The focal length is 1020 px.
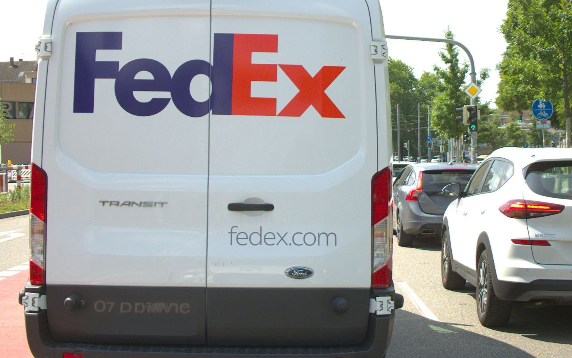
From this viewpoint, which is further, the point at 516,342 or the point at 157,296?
the point at 516,342

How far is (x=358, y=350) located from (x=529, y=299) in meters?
3.75

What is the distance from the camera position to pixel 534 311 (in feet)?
30.0

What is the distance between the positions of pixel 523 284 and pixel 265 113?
410 centimetres

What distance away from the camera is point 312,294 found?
17.2ft

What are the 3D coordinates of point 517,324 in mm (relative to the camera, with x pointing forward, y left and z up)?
(9144, -2094, -1323)

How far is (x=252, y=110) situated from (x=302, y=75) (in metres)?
0.32

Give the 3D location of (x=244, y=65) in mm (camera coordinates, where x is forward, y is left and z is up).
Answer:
(5316, 206, 566)

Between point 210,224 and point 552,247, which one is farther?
point 552,247

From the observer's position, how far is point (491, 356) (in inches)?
319

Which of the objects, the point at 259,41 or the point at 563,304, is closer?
the point at 259,41

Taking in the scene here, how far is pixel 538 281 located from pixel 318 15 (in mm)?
4153

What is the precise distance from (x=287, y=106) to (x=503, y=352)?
3.89 metres

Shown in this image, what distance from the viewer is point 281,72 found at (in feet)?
17.3

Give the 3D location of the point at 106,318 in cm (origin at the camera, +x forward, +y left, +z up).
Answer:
(533, 93, -74)

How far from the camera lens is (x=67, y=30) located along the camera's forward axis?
5347mm

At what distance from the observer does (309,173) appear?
5.26m

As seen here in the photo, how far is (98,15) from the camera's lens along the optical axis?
5.36 m

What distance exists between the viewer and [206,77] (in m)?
5.30

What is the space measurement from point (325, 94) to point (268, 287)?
103cm

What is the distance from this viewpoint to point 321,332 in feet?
16.8
